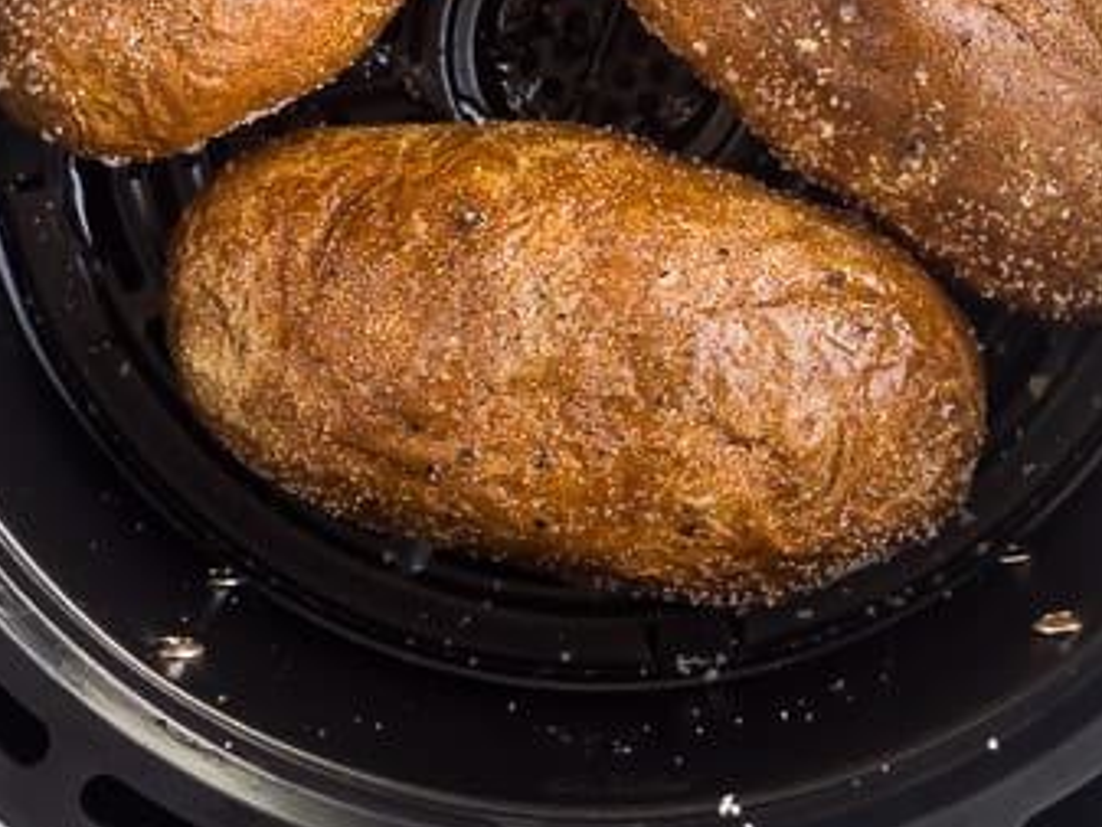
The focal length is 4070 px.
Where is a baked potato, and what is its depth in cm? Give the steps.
Pixel: (573, 354)
Edges: (168, 269), (979, 439)
Span in pixels = √((979 − 168)² + (439 − 269)²) = 829 px
True span ≈ 12.2 cm
Depth = focal length × true span / span in pixels = 4070 × 12.2 / 829 = 59.9 cm
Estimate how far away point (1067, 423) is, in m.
0.638
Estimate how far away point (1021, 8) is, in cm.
60.2
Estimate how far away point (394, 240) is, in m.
0.601
